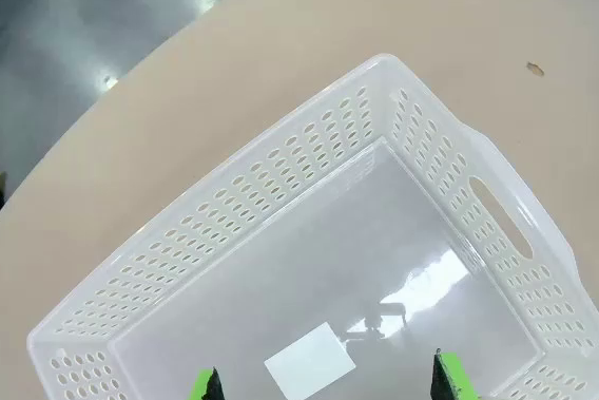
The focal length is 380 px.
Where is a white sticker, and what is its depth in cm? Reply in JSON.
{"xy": [314, 360], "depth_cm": 23.8}
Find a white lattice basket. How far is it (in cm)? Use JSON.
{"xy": [347, 235], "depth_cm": 24.6}
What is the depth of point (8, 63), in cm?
150.2
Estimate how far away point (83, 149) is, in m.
0.29
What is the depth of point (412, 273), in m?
0.24
